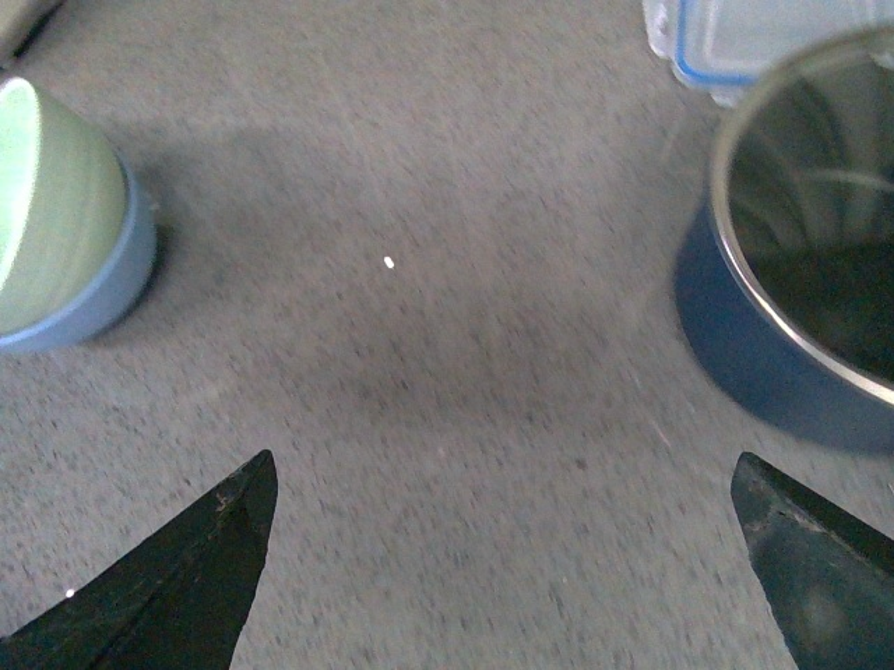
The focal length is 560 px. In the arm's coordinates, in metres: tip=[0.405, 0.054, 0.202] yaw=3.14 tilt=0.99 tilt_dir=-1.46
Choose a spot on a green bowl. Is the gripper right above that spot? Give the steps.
Green bowl: at (63, 194)
Where the gripper would land: (526, 558)
Error right in the image ~ -0.206 m
Error up in the image ~ 0.152 m
Image right, in the arm's axes = (cos(yaw), sin(yaw)) = (cos(3.14), sin(3.14)) = (-1.000, 0.002)
Image up, in the arm's axes = (-sin(yaw), cos(yaw)) = (-0.002, -1.000)
Move = error right * image right + error up * image up = -0.206 * (-1.000, 0.002) + 0.152 * (-0.002, -1.000) = (0.206, -0.152) m
New position = tip + move = (0.405, 0.054) + (0.206, -0.152) = (0.611, -0.098) m
Length of the move = sqrt(0.206**2 + (-0.152)**2) = 0.256 m
Lined up (within 0.02 m)? 0.256 >= 0.02, so no
